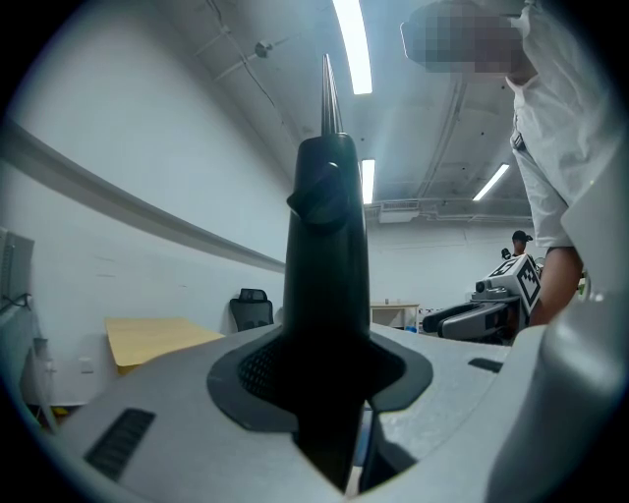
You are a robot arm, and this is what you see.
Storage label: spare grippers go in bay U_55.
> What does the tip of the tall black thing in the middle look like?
It narrows to a thin, pointed, silvery metal-looking tip.
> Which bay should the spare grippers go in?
The spare grippers should go in bay U_55.
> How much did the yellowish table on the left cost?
Can't tell from the photo.
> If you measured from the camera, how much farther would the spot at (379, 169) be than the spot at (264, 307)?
1.06m.
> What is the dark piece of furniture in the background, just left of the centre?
It is a black office chair.
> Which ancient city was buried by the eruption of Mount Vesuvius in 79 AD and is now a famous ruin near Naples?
Pompeii
